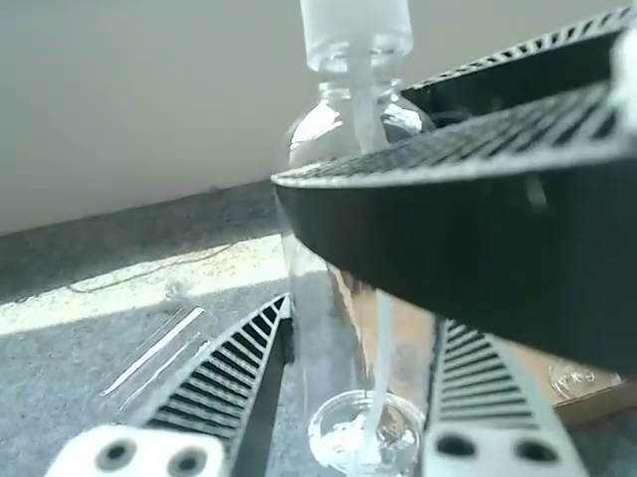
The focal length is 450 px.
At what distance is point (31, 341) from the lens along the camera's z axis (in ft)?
1.163

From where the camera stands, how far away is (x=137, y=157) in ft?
1.520

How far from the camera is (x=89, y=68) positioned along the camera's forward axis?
40.6cm

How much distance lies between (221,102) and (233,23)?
0.075 m

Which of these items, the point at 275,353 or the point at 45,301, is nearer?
the point at 275,353

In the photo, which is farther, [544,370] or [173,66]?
[173,66]

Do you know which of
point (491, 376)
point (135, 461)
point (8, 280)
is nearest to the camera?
point (135, 461)

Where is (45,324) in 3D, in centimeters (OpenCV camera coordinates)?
(-22.3, 7.0, 36.7)

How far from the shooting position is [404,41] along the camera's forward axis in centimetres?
9.1

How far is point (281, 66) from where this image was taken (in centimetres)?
44.1

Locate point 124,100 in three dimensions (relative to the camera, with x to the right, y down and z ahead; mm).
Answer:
(-184, -131, 429)

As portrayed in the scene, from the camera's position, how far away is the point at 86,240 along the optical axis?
45.1 cm

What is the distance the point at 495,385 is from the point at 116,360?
1.011 feet

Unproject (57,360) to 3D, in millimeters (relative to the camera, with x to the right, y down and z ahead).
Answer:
(-195, 91, 337)

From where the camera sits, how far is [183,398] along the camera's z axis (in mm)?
89

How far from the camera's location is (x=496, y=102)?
0.100 m

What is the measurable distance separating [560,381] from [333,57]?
0.847 feet

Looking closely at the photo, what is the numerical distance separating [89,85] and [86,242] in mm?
151

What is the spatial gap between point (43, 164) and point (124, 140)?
83mm

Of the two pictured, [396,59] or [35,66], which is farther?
[35,66]

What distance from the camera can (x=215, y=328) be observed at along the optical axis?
341mm

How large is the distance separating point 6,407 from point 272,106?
34.0 centimetres

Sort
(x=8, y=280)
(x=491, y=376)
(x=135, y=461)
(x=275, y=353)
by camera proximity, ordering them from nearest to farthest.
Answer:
(x=135, y=461) < (x=491, y=376) < (x=275, y=353) < (x=8, y=280)
